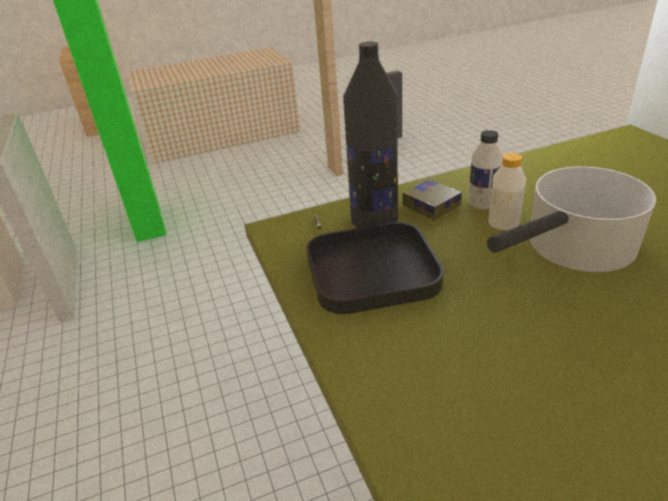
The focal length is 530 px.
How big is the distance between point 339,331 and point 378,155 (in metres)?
0.30

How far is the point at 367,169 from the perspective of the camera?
0.87 m

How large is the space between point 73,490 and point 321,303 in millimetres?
896

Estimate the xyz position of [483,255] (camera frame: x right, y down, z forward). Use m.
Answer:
(0.245, 0.008, 0.860)

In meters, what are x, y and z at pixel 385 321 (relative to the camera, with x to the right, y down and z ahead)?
(0.073, 0.100, 0.748)

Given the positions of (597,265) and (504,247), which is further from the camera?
(597,265)

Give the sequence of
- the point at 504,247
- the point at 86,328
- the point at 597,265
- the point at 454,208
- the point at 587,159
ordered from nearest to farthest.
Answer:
the point at 504,247, the point at 597,265, the point at 454,208, the point at 587,159, the point at 86,328

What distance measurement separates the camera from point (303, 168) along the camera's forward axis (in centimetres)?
256.5

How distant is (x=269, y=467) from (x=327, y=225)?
0.65 m

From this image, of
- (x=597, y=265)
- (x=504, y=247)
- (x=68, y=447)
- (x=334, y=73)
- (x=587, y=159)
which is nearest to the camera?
(x=504, y=247)

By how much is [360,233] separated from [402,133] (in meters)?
1.97

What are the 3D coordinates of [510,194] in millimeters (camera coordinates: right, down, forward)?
(294, -92, 874)

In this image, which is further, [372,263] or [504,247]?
[372,263]

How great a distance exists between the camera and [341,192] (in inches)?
91.97

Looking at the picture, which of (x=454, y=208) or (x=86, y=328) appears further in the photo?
(x=86, y=328)

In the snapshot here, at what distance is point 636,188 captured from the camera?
83.8 centimetres

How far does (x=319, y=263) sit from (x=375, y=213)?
140 mm

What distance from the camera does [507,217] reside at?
89.9cm

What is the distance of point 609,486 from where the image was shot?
0.53 m

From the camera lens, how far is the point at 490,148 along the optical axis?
36.17 inches

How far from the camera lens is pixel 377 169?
34.34 inches

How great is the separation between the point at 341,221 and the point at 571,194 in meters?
0.41

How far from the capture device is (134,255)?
204.4 cm
